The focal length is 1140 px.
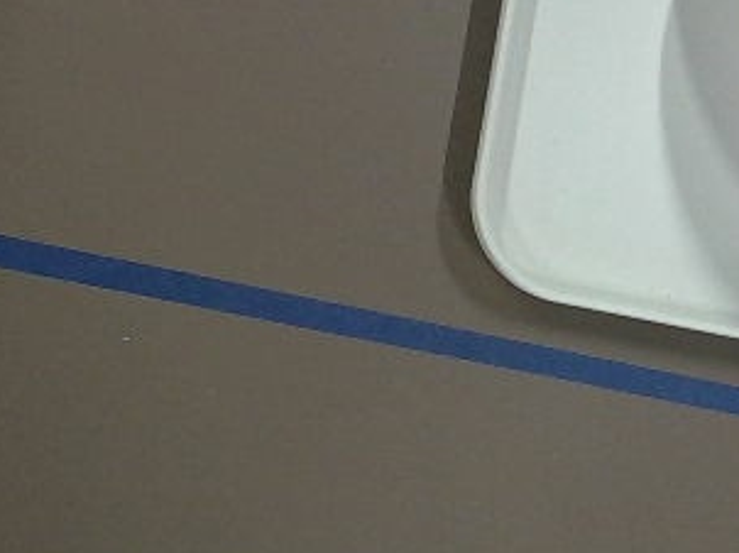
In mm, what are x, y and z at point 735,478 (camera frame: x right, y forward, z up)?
(129, 406, -71)

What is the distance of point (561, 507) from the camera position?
0.388 meters

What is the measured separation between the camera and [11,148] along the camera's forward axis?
351 mm

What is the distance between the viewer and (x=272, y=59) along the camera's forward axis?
374 mm

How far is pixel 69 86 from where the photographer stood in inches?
14.04

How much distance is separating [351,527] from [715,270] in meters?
0.158

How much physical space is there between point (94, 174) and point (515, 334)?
149 mm

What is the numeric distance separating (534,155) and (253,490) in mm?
147

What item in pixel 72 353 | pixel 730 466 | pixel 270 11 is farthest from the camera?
pixel 730 466

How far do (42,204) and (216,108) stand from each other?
63 millimetres

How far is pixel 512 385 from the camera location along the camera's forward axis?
0.387 m

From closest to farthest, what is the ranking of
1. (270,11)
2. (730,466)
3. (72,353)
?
1. (72,353)
2. (270,11)
3. (730,466)

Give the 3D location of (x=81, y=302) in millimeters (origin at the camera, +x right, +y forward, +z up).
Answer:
(-90, 353, -8)

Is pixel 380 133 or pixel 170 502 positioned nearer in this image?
pixel 170 502

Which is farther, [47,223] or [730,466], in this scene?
[730,466]

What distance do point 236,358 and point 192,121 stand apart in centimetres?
7.8

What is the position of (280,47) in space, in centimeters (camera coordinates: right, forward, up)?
(-3.0, 37.5, 7.6)

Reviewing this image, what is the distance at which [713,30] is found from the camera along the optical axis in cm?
41.3

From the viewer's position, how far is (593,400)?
15.51 inches

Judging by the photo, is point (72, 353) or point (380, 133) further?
point (380, 133)

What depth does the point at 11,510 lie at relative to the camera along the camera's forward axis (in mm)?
344

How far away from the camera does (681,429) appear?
40.2 centimetres

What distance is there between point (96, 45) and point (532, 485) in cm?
20.4
